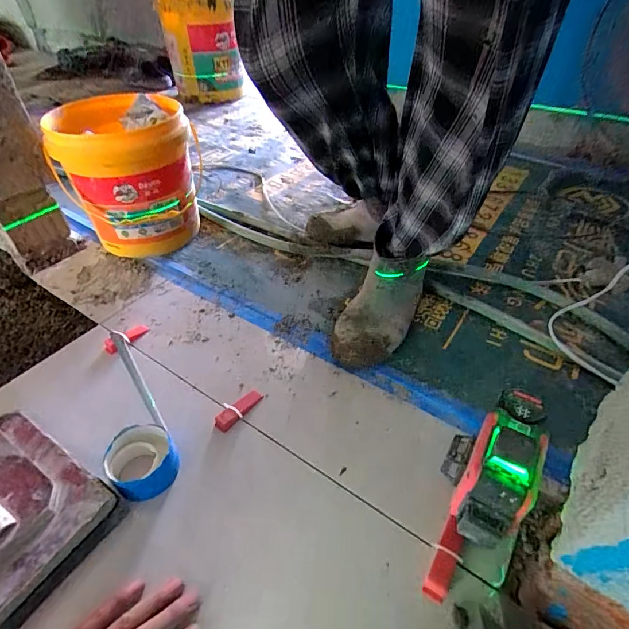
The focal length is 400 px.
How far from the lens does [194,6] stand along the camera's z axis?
118.8 centimetres

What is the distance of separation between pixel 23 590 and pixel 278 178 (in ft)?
3.083

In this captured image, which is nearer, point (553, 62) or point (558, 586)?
point (558, 586)

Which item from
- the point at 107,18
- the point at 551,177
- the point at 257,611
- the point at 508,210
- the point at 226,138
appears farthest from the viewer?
the point at 107,18

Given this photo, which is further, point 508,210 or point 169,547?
point 508,210

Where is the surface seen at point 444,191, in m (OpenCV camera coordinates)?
(0.157, -0.149, 0.483)

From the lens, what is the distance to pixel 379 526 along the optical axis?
0.438 meters

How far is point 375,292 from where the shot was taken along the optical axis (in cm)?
61.3

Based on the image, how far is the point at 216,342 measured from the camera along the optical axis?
2.101 feet

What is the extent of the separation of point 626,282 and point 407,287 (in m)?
0.438

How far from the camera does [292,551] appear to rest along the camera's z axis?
0.427 metres

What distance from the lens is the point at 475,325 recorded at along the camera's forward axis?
66.6 cm

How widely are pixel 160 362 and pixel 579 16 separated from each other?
1.124m

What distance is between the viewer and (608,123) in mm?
1134

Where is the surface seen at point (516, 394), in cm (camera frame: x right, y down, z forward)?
(22.4, 8.9, 44.4)

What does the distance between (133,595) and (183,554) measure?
54 mm

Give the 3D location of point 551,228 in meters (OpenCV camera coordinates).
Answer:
(0.531, -0.194, 0.896)

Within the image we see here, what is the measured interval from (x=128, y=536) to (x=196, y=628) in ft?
0.392

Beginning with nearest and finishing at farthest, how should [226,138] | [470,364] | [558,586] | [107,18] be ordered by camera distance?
[558,586] → [470,364] → [226,138] → [107,18]

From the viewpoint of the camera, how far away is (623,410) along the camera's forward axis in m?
0.294

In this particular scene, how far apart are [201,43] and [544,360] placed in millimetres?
1506

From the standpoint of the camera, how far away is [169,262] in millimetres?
790

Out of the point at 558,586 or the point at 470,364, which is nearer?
the point at 558,586
